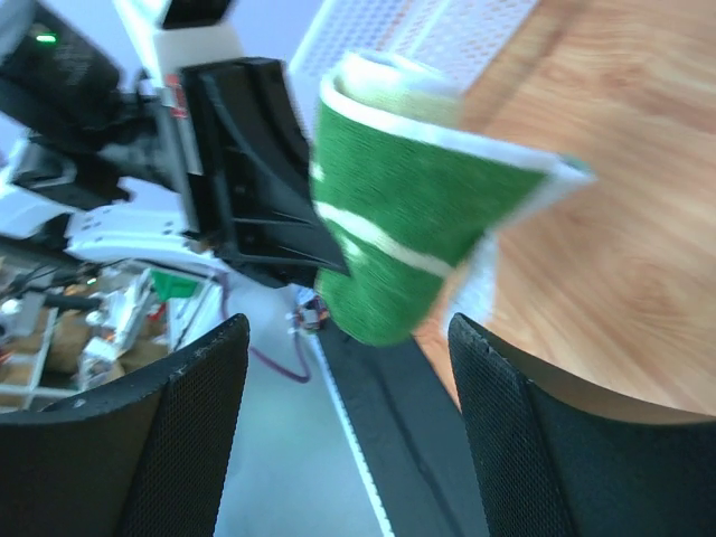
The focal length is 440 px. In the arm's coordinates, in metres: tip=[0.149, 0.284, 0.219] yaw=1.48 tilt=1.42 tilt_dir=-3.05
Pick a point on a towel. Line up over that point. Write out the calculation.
Towel: pixel (414, 192)
Going straight down, the gripper lands at: (612, 396)
Offset right in the image ≈ 0.031 m (measured parallel to the ground, though from here the point appears left of the landing spot)
Offset up in the image ≈ 0.040 m
Image right, in the arm's axes = (cos(yaw), sin(yaw)) = (cos(1.48), sin(1.48)) = (0.091, 0.996)
Image up, in the arm's axes = (-sin(yaw), cos(yaw)) = (-0.996, 0.091)
Move = offset right × image right + offset up × image up = 0.031 × (0.091, 0.996) + 0.040 × (-0.996, 0.091) = (-0.037, 0.035) m
New position = tip + move = (0.149, 0.284) + (-0.037, 0.035) = (0.112, 0.319) m
Length of the move = √((-0.037)² + 0.035²) = 0.051 m
Lined up to begin with (within 0.02 m)? 0.051 ≥ 0.02, so no
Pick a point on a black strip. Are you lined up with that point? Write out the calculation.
Black strip: pixel (406, 420)
Going straight down, the gripper lands at: (612, 396)
Offset right in the image ≈ -0.180 m
Offset up in the image ≈ 0.005 m (measured parallel to the ground, though from here the point appears below the landing spot)
Image right, in the arm's axes = (cos(yaw), sin(yaw)) = (cos(1.48), sin(1.48)) = (0.091, 0.996)
Image up, in the arm's axes = (-sin(yaw), cos(yaw)) = (-0.996, 0.091)
Move = offset right × image right + offset up × image up = -0.180 × (0.091, 0.996) + 0.005 × (-0.996, 0.091) = (-0.021, -0.179) m
New position = tip + move = (0.149, 0.284) + (-0.021, -0.179) = (0.128, 0.105) m
Length of the move = √((-0.021)² + (-0.179)²) = 0.180 m
Lined up (within 0.02 m)? 0.180 ≥ 0.02, so no
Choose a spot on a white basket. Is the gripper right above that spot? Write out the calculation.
White basket: pixel (453, 36)
Going straight down, the gripper lands at: (612, 396)
Offset right in the image ≈ -0.033 m
Offset up in the image ≈ 0.327 m
Image right, in the arm's axes = (cos(yaw), sin(yaw)) = (cos(1.48), sin(1.48)) = (0.091, 0.996)
Image up, in the arm's axes = (-sin(yaw), cos(yaw)) = (-0.996, 0.091)
Move = offset right × image right + offset up × image up = -0.033 × (0.091, 0.996) + 0.327 × (-0.996, 0.091) = (-0.329, -0.003) m
New position = tip + move = (0.149, 0.284) + (-0.329, -0.003) = (-0.180, 0.281) m
Length of the move = √((-0.329)² + (-0.003)²) = 0.329 m
Lined up (within 0.02 m)? 0.329 ≥ 0.02, so no
